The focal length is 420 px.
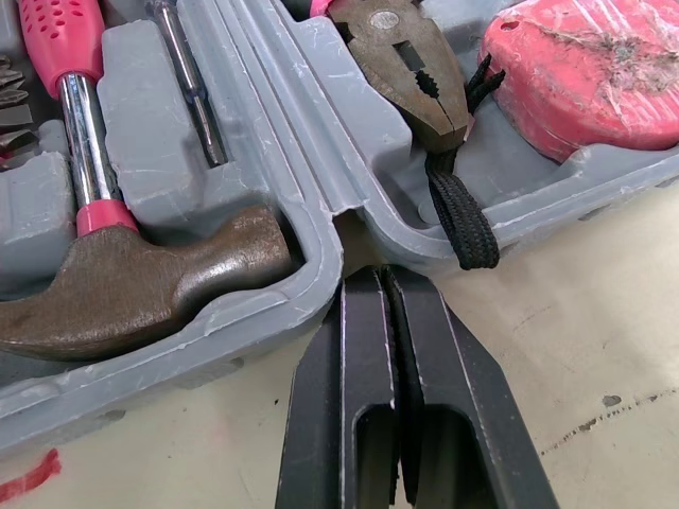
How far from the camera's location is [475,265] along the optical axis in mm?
79

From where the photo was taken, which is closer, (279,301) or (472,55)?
(279,301)

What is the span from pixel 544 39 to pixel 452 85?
1.16 inches

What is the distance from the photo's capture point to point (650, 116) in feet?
0.322

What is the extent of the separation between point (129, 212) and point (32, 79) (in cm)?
5.7

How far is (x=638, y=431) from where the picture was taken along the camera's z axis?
0.087 metres

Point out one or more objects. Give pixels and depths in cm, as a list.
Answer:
- hammer (137, 287): 8.2 cm

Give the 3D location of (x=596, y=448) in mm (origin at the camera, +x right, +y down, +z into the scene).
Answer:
(55, 41, 86)

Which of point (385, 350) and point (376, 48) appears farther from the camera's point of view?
point (376, 48)

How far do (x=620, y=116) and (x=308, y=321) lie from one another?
0.090 meters

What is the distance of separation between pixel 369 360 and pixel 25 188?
87 millimetres

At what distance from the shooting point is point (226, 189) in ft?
0.319

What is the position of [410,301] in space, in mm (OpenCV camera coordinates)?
(14, 9, 81)

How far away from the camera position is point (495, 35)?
0.370 feet

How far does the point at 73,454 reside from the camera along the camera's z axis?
0.086 meters

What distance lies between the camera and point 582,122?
0.324 feet

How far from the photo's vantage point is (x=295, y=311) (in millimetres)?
78

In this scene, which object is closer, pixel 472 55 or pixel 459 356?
pixel 459 356
